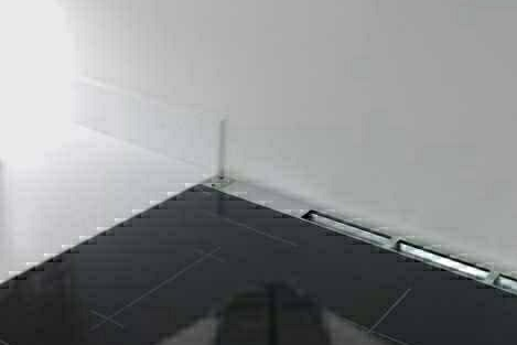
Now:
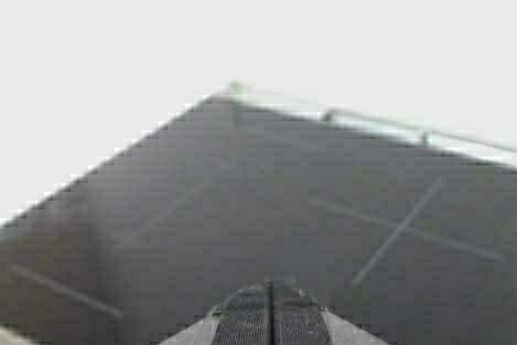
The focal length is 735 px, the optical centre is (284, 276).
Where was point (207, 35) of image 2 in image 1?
[201, 128]
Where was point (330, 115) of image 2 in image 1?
[311, 214]
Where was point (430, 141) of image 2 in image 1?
[403, 250]
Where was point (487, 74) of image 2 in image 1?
[461, 193]
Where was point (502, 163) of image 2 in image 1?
[469, 276]
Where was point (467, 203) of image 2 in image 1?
[435, 312]
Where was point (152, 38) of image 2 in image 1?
[148, 124]
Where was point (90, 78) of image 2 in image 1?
[83, 155]
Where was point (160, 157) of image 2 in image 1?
[144, 238]
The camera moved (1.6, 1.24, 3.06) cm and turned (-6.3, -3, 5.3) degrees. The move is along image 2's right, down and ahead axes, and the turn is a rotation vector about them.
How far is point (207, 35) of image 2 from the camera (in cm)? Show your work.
Match in image 1: (201, 128)
Lens distortion: small
With the camera's turn undone = (201, 128) rotated by (6.3, 3, -5.3) degrees = (221, 50)
Disparity in y = 50 - 35 = 15 px
Pixels from centre = 50 - 276 = -226 px
Depth = (focal length * move down - pixels from centre * move ahead) / disparity = (735 * 1.24 - (-226) * 3.06) / 15 = (911.4 - (-691.56)) / 15 = 1602.96 / 15 = 106.9 cm
